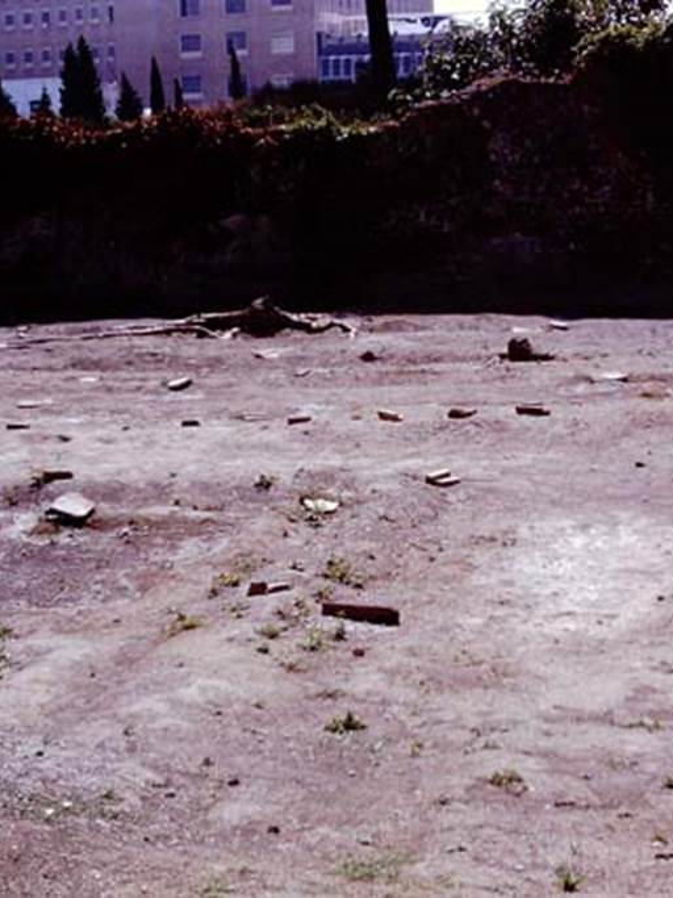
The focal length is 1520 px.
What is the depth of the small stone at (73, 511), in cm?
986.7
